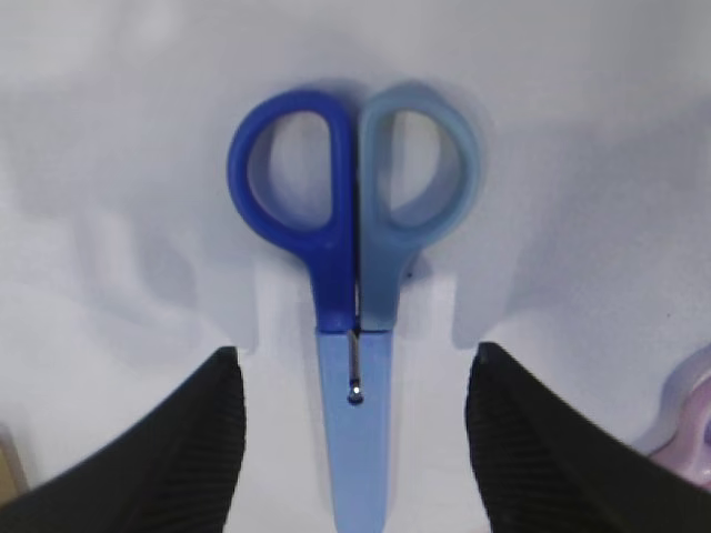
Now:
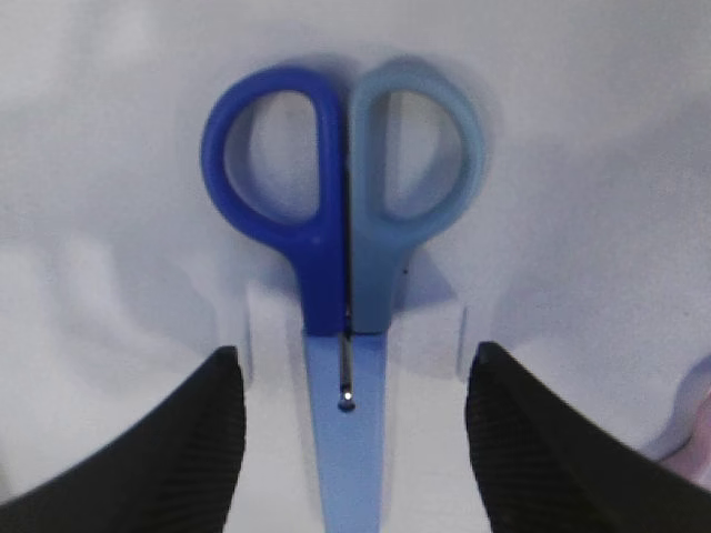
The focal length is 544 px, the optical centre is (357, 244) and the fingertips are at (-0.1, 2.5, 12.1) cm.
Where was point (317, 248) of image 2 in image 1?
[329, 252]
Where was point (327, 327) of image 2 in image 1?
[338, 325]
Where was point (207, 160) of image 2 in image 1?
[232, 173]
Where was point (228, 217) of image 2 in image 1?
[250, 223]
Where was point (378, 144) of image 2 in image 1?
[385, 159]
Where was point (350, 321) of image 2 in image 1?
[359, 320]
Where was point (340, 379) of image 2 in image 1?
[349, 374]
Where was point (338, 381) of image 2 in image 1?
[347, 376]
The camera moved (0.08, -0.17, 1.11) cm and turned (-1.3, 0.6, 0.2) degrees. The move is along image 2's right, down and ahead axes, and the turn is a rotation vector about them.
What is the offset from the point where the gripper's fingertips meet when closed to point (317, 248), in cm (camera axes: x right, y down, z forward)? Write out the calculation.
Match in image 1: (329, 252)
Lens distortion: small
Without the rotation = (329, 252) rotated by (1.3, -0.6, -0.2) degrees = (323, 240)
Disparity in y = 240 − 248 = -8 px, too small to triangulate
Depth ≈ 10.8 cm
Right of the camera = (x − centre x) × depth ÷ focal length = (317 − 357) × 10.8 ÷ 544 = -0.8 cm
Down from the camera = (y − centre y) × depth ÷ focal length = (248 − 244) × 10.8 ÷ 544 = 0.1 cm
From the fingertips = (right, down, depth) − fingertips = (-0.8, 0.1, 10.8) − (-0.1, 2.5, 12.1) = (-0.7, -2.4, -1.3) cm
Between the fingers? no
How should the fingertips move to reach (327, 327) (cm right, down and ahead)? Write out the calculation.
Match in image 1: (338, 325)
Lens distortion: small
Without the rotation = (338, 325) rotated by (1.3, -0.6, -0.2) degrees = (333, 313)
Disparity in y = 313 − 327 = -14 px
Pixels from centre = 313 − 244 = 69 px
Depth = (focal length × move down − pixels from centre × move ahead) ÷ disparity = (544 × (-0.17) − 69 × 1.11) ÷ (-14) = (-92.48 − 76.59) ÷ (-14) = -169.07 ÷ (-14) = 12.1 cm
Right of the camera = (x − centre x) × depth ÷ focal length = (327 − 357) × 12.1 ÷ 544 = -0.7 cm
Down from the camera = (y − centre y) × depth ÷ focal length = (327 − 244) × 12.1 ÷ 544 = 1.8 cm
From the fingertips = (right, down, depth) − fingertips = (-0.7, 1.8, 12.1) − (-0.1, 2.5, 12.1) = (-0.6, -0.7, 0.0) cm
Between the fingers? yes
